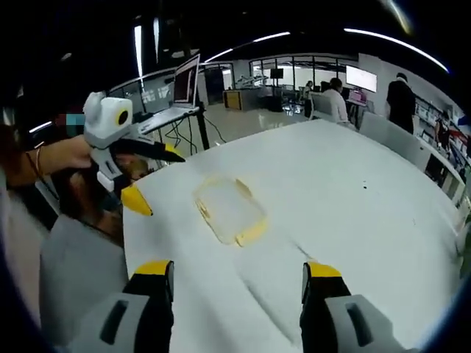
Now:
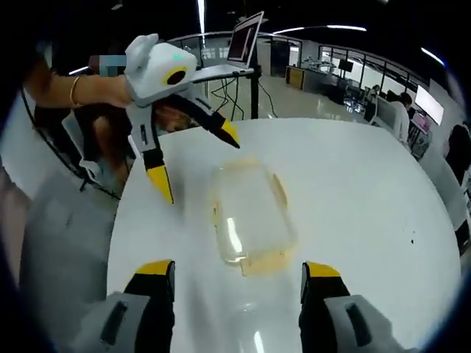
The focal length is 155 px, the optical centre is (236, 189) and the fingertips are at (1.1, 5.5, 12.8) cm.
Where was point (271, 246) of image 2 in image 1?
[251, 223]
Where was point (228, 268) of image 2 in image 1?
[228, 245]
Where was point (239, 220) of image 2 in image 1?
[223, 215]
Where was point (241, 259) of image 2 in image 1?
[235, 237]
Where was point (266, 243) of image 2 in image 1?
[247, 222]
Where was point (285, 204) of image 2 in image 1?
[251, 196]
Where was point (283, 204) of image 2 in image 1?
[250, 196]
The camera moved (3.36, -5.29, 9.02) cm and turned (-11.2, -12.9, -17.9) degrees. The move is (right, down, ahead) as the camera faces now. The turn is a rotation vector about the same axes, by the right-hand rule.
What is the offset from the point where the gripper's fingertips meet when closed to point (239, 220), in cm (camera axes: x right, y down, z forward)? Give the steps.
In image 1: (223, 215)
Lens distortion: small
With the camera's turn undone = (223, 215) rotated by (11.2, 12.9, 17.9) degrees = (255, 185)
Shift in y = 185 - 220 = -35 px
Pixels from centre = 185 - 189 = -4 px
Depth = (focal length · move down - pixels from centre · move ahead) / shift = (155 · (-5.29) - (-4) · 9.02) / (-35) = (-819.95 - (-36.08)) / (-35) = -783.87 / (-35) = 22.4 cm
Right of the camera ≈ 0.5 cm
Down from the camera ≈ 4.7 cm
Offset = (right, down, depth) - fingertips = (0.5, 4.7, 22.4) - (1.1, 5.5, 12.8) = (-0.6, -0.8, 9.6) cm
If I closed now, would that point be between the fingertips? no
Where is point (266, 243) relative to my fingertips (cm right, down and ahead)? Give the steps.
In image 1: (247, 222)
Lens distortion: small
With the camera's turn undone = (247, 222) rotated by (11.2, 12.9, 17.9) degrees = (276, 199)
Shift in y = 199 - 243 = -44 px
Pixels from centre = 199 - 189 = 10 px
Depth = (focal length · move down - pixels from centre · move ahead) / shift = (155 · (-5.29) - 10 · 9.02) / (-44) = (-819.95 - 90.2) / (-44) = -910.15 / (-44) = 20.7 cm
Right of the camera ≈ 4.2 cm
Down from the camera ≈ 7.6 cm
Offset = (right, down, depth) - fingertips = (4.2, 7.6, 20.7) - (1.1, 5.5, 12.8) = (3.1, 2.1, 7.9) cm
If I closed now, would that point be between the fingertips? no
